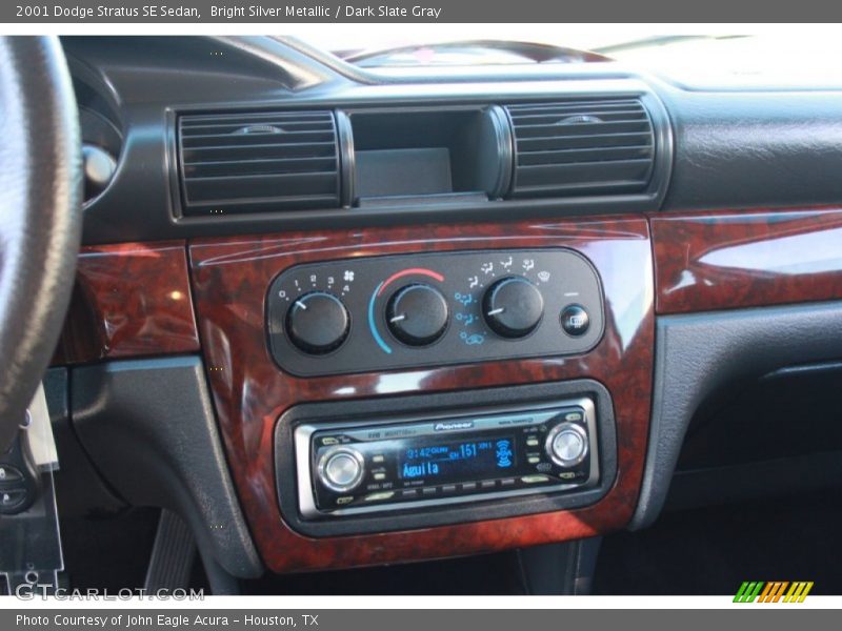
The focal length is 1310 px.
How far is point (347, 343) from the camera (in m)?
0.78
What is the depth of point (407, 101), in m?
0.79
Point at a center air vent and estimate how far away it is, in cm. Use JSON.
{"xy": [258, 162], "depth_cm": 75.6}
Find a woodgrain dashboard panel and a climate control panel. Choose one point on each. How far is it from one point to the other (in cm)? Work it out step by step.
Woodgrain dashboard panel: pixel (277, 390), depth: about 78.0 cm
Climate control panel: pixel (432, 309), depth: about 78.2 cm
Gap in the image plane: about 10.4 cm
Depth gap = 78.2 - 78.0 = 0.2 cm
Total distance = sqrt(gap in the image plane^2 + depth gap^2) = sqrt(10.4^2 + 0.2^2) = 10.4 cm
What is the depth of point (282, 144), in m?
0.76
